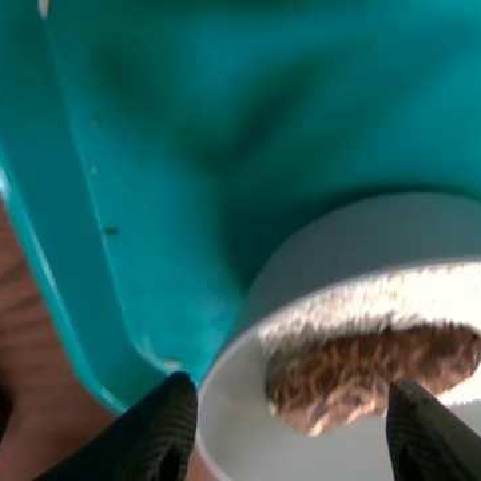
Compute the x-y correction (gripper frame, no approach) needed to point the gripper at the pale grey round bowl at (401, 234). Use centimetres.
Right: 2.4 cm and up: 3.2 cm.
How far do the fingertips need to slide left or right to match up with the teal plastic tray at (265, 108) in centimetres?
Left: 0.6 cm.
Report the teal plastic tray at (265, 108)'s offset above or below the gripper's aim line in the gripper frame. Use centimetres.
Up: 5.4 cm.
how far forward must the claw go to be level with the teal plastic tray at (265, 108)
Use centimetres.
4.4 cm.
From the camera, how far is the pale grey round bowl at (401, 234) in centimetres?
9.4 cm.
